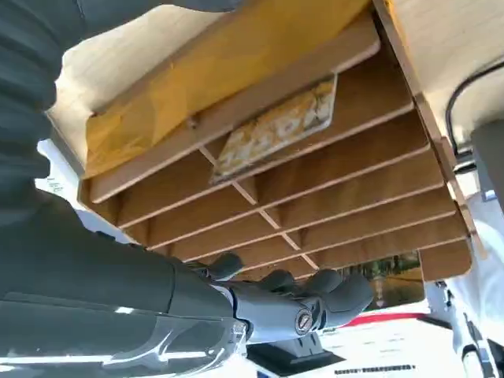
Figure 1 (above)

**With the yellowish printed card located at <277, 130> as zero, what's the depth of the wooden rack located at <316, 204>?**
3.0 inches

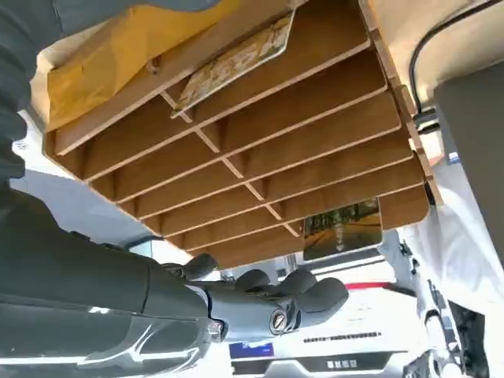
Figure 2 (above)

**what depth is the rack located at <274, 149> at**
8.3 inches

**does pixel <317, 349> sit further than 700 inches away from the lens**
Nope

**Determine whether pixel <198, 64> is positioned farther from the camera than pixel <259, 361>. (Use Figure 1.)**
Nope

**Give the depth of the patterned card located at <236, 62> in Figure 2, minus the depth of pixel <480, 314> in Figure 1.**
-24.3 inches

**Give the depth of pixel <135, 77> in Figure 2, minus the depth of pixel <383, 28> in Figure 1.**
2.0 inches

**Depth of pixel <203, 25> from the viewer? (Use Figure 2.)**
6.3 inches

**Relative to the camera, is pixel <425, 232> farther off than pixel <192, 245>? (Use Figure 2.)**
Yep

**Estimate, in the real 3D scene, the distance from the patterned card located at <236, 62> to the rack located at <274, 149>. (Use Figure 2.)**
3.4 inches

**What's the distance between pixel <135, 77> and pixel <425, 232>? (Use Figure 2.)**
34.8 inches

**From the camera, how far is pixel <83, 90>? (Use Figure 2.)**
8.3 inches

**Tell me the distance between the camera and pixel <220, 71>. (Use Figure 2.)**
5.4 inches

